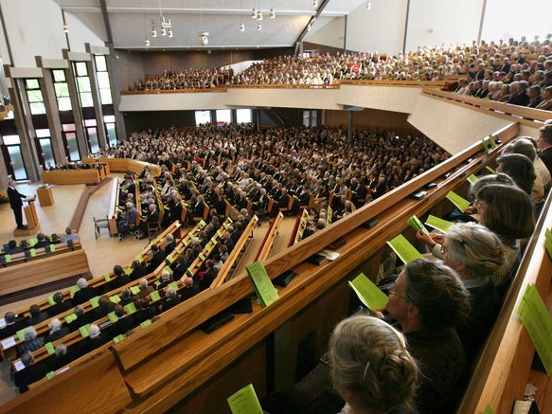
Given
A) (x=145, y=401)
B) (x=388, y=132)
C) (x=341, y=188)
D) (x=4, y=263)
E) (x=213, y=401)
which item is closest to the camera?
(x=145, y=401)

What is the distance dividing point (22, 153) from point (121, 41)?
758 cm

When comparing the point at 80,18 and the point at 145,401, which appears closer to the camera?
the point at 145,401

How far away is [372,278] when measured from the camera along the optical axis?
90.0 inches

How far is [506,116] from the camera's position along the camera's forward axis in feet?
18.4

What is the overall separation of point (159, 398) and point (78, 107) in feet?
58.8

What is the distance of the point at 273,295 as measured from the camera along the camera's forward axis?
1485mm

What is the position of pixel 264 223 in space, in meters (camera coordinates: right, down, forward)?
(-0.29, 0.40, 8.94)

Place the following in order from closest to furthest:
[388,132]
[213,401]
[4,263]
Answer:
[213,401], [4,263], [388,132]

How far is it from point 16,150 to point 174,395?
54.1ft

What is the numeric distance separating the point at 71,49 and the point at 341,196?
14073 mm

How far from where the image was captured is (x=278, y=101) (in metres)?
15.7

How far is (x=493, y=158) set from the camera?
3.84m

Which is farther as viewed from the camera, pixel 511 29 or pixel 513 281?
pixel 511 29

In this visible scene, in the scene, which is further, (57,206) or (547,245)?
(57,206)

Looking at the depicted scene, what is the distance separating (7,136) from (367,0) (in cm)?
1713

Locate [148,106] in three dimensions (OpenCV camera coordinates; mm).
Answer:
(-6822, -5350, 18761)

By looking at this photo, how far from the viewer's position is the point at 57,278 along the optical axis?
6.38m

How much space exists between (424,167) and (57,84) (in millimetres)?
15102

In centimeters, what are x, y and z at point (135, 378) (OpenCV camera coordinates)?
(-47, 58, 118)

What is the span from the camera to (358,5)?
1878 cm

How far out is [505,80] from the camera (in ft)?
22.7

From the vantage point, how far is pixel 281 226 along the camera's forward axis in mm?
8439
